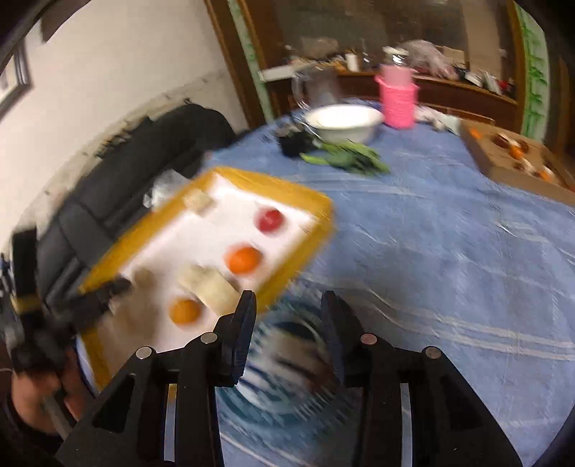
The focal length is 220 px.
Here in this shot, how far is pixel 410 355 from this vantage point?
0.222 feet

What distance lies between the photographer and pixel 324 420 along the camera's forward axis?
121 millimetres

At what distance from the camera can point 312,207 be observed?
25.2 centimetres

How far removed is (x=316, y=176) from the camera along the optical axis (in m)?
0.316

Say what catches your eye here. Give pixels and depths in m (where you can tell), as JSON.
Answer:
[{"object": "cardboard box", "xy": [518, 161]}, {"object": "white bowl", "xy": [343, 122]}, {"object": "pink cup", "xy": [397, 97], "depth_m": 0.339}]

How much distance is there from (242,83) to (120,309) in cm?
137.1

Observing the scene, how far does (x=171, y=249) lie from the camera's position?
289 mm

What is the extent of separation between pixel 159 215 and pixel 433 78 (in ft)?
3.050

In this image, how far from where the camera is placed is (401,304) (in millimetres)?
168

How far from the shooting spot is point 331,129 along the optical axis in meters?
0.340

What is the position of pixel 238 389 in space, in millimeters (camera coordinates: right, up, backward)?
(-39, -125, -151)

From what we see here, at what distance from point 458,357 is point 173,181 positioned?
34.21 inches

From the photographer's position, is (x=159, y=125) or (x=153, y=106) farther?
(x=153, y=106)

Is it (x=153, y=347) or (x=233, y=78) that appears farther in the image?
(x=233, y=78)

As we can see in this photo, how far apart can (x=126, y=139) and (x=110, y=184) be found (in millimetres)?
264

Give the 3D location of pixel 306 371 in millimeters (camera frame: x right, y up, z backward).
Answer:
(16, -105, -153)

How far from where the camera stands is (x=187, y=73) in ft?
3.274
